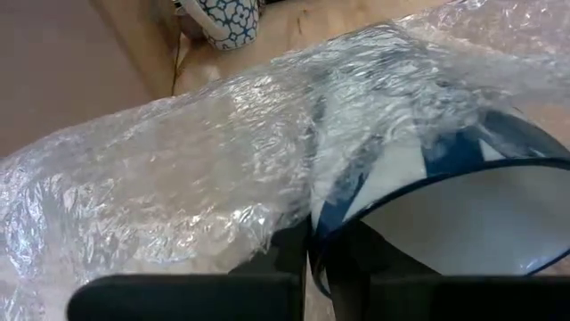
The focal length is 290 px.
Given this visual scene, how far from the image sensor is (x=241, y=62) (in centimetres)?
29.3

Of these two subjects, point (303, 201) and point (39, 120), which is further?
point (39, 120)

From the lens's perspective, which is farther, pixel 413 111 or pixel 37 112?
pixel 37 112

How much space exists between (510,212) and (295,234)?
97mm

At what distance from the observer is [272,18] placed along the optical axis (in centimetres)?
35.5

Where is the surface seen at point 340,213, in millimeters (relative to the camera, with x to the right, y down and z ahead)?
(15, 14, 80)

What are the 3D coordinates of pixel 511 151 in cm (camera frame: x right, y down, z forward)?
(5.8, -0.3, 7.4)

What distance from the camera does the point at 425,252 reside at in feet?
0.403

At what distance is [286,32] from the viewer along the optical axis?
31.8 cm

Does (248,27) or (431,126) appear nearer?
(431,126)

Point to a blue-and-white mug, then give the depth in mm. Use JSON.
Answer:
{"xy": [405, 174], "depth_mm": 76}

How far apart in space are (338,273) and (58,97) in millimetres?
268

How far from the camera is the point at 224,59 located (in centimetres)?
30.6

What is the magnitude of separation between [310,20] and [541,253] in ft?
0.981

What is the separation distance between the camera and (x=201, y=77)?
292mm

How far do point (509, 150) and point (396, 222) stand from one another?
0.191ft

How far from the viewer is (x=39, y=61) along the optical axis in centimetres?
20.9

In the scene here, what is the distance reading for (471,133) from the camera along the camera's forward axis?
8.2 cm
